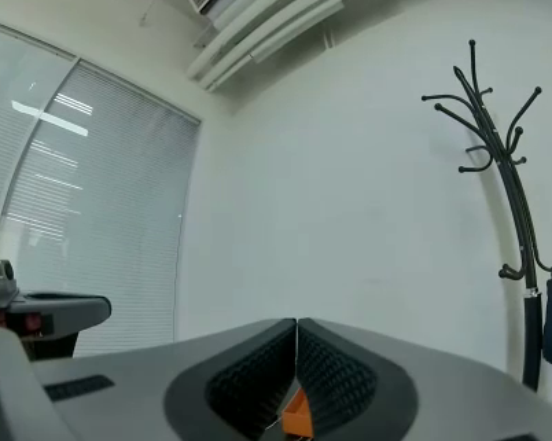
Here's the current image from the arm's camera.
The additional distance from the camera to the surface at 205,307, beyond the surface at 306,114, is 26 cm.
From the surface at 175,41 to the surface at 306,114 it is 164 cm.
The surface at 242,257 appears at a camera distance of 133 cm.
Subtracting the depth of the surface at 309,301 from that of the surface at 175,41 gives 62 cm.
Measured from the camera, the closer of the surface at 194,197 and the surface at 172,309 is the surface at 172,309.
